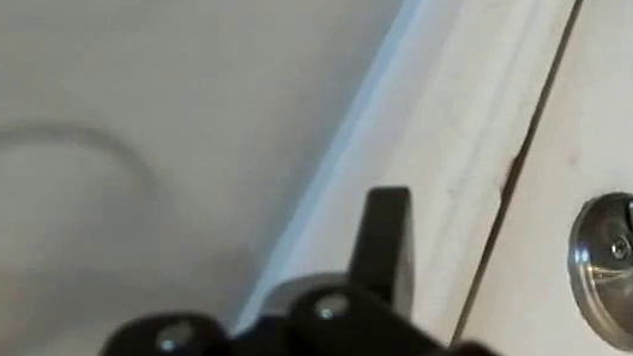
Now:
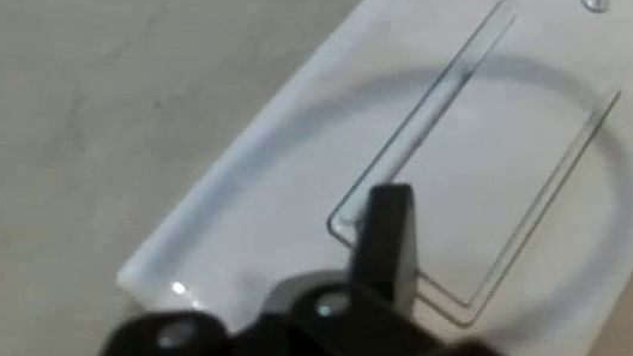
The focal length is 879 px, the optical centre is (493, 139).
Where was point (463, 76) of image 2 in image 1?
out of view
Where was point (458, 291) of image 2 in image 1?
out of view
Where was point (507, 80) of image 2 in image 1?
out of view
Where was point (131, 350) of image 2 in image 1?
on the gripper
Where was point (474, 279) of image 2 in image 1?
out of view
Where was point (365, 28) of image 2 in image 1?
out of view
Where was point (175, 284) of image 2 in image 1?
out of view
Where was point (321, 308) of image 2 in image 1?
on the gripper
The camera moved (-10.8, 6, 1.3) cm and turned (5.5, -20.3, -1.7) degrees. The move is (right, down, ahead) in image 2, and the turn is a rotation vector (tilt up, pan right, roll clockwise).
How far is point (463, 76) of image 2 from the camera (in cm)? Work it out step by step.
In image 1: out of view, so can't triangulate
Estimated depth ≈ 18.8 cm
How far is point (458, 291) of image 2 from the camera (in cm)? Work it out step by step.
In image 1: out of view, so can't triangulate
Estimated depth ≈ 17.0 cm
